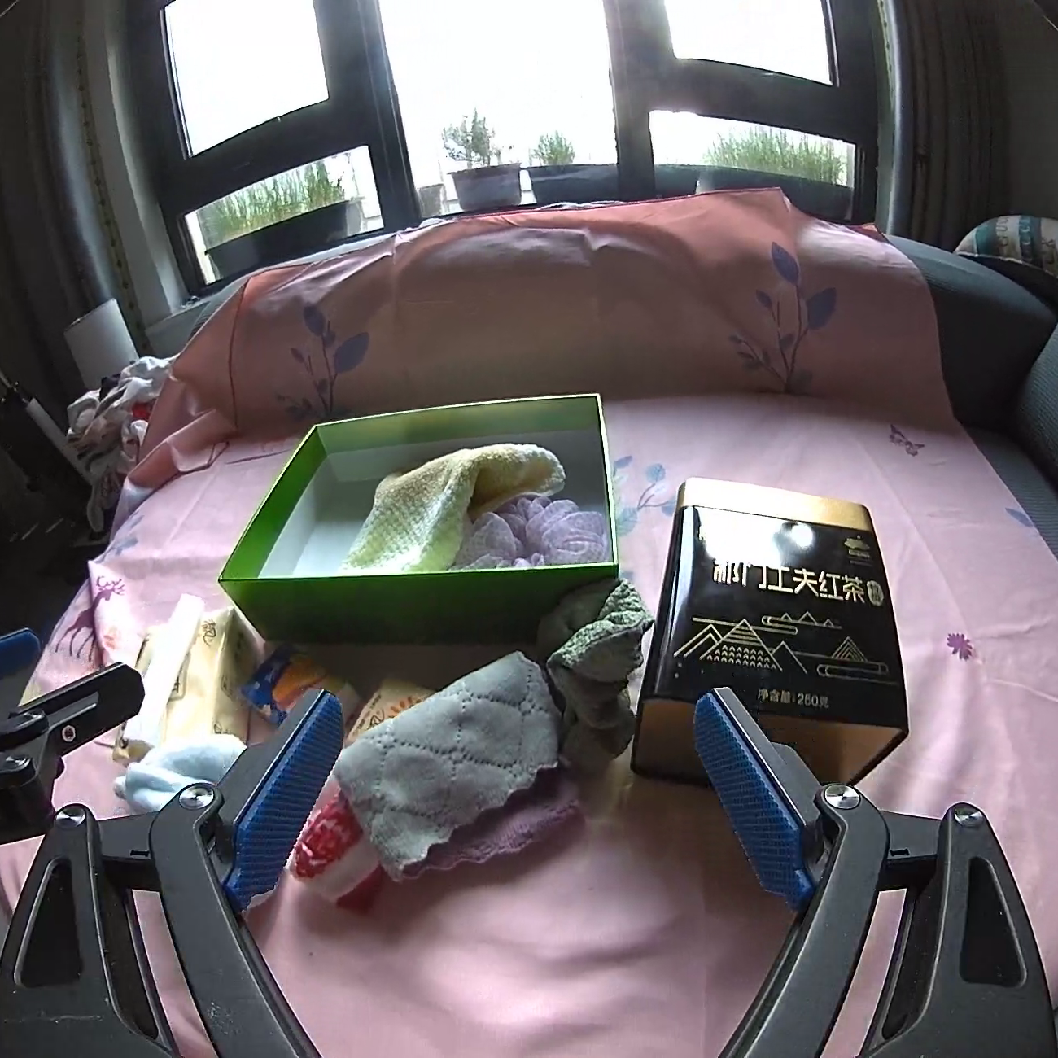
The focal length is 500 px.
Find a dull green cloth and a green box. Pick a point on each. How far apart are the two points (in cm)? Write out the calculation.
Dull green cloth: at (589, 640), depth ≈ 23.7 cm
Green box: at (290, 545), depth ≈ 40.2 cm
Offset across the image ≈ 23.7 cm
Depth offset = 40.2 - 23.7 = 16.5 cm
Distance = √(offset across the image² + depth offset²) = √(23.7² + 16.5²) = 28.9 cm
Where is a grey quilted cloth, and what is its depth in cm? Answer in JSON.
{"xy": [444, 762], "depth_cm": 22.3}
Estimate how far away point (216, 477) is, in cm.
54.2
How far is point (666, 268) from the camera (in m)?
0.502
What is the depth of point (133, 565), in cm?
43.7
